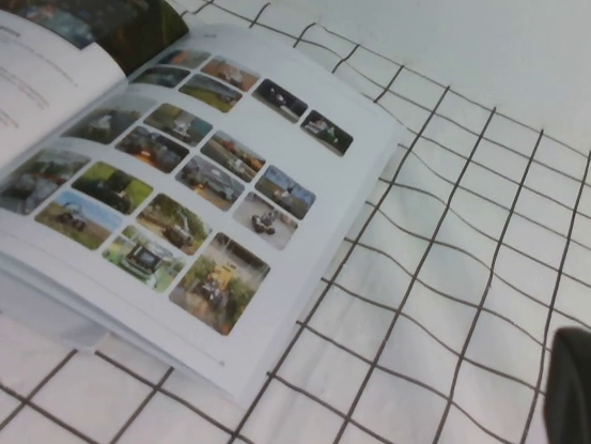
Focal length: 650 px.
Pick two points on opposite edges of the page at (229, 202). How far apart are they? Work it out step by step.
Real span ≈ 19.9 cm
Endpoints: (86, 113), (328, 263)
Span in pixels = sqrt((328 - 86)^2 + (263 - 113)^2) = 285 px
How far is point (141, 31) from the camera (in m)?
0.55
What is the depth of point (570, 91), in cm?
58.5
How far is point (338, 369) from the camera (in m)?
0.38
